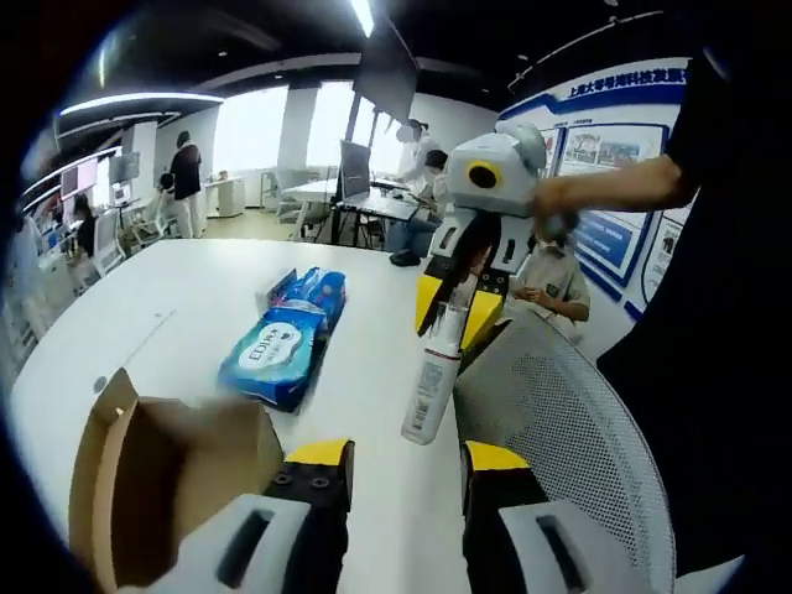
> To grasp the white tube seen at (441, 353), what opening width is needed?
roughly 2.7 centimeters
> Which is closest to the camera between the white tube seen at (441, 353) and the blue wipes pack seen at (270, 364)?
the white tube
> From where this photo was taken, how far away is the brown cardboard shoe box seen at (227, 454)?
roughly 21.1 centimeters
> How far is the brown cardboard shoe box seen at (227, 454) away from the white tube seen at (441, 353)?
roughly 25.9 centimeters
